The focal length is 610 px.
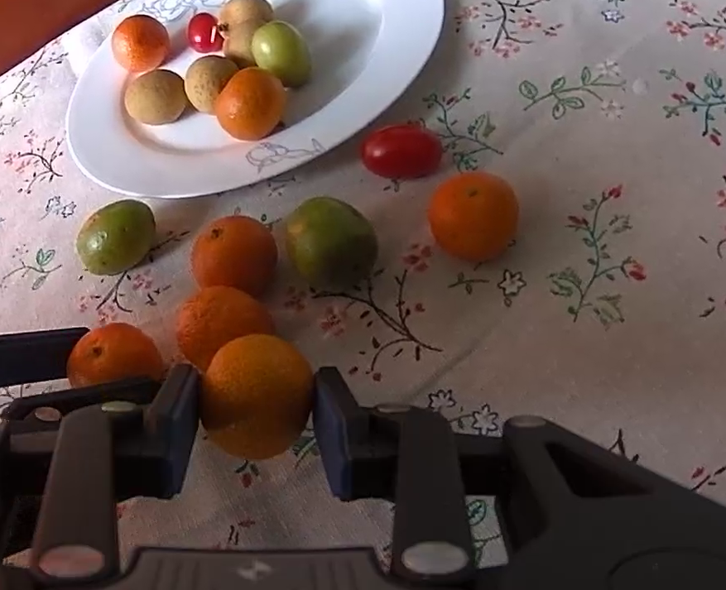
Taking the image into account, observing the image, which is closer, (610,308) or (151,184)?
(610,308)

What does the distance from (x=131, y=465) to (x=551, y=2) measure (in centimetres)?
26.4

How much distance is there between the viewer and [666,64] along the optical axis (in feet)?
0.73

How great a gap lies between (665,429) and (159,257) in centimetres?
19.8

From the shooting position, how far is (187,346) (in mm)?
186

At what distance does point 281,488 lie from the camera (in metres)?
0.18

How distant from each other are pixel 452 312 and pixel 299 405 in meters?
0.08

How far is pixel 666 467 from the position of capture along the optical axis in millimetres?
158

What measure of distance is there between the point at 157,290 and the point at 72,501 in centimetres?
17.8

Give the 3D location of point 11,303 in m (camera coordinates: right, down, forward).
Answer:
(-0.159, 0.006, 0.249)

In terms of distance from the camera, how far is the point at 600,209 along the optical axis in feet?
0.66

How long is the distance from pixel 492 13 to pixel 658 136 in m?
0.10

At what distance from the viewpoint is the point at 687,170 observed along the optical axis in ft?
0.65

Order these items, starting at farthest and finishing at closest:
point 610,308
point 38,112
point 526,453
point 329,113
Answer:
point 38,112, point 329,113, point 610,308, point 526,453

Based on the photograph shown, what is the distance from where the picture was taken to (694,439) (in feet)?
0.52

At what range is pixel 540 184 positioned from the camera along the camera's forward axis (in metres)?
0.21

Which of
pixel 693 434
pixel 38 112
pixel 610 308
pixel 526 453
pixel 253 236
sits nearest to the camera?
pixel 526 453

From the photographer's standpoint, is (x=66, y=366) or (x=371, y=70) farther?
(x=371, y=70)

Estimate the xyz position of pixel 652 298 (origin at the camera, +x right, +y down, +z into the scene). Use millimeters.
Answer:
(93, 3, 182)

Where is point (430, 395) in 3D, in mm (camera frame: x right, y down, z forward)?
(21, 31, 189)

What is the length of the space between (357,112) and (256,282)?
82 mm

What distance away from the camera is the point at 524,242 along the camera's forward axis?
205 mm

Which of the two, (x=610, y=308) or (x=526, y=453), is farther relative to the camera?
(x=610, y=308)
